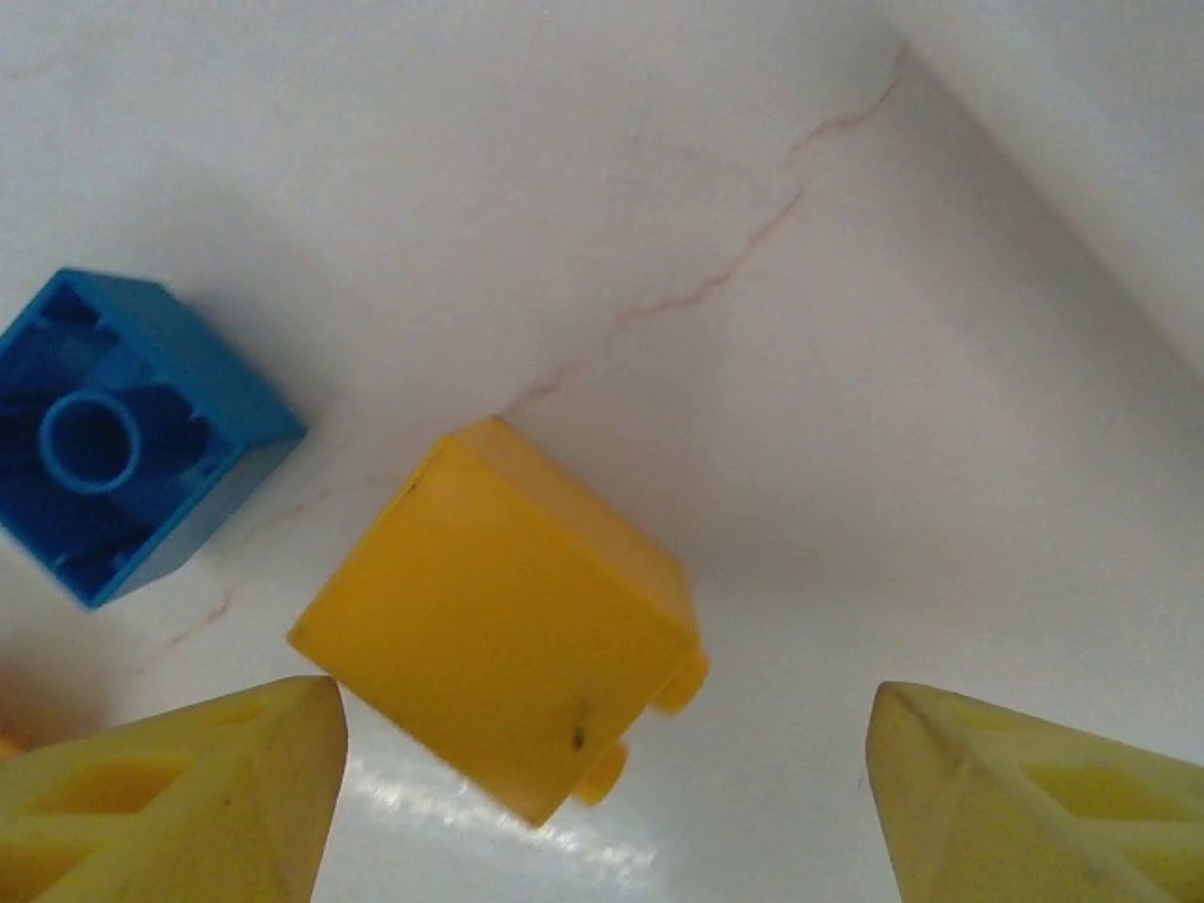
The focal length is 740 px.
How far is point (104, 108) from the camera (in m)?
0.110
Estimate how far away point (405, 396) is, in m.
0.113
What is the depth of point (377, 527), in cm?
8.4
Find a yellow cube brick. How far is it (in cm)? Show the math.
Position in the image: (499, 640)
Opposite edges: (379, 518), (634, 720)
Size in pixels = sqrt((634 - 379)**2 + (720 - 518)**2) = 325 px
Actual size ~ 3.7 cm
Depth = focal length * actual size / size in pixels = 740 * 3.7 / 325 = 8.4 cm
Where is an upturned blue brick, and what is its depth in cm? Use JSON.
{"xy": [123, 433], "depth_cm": 9.8}
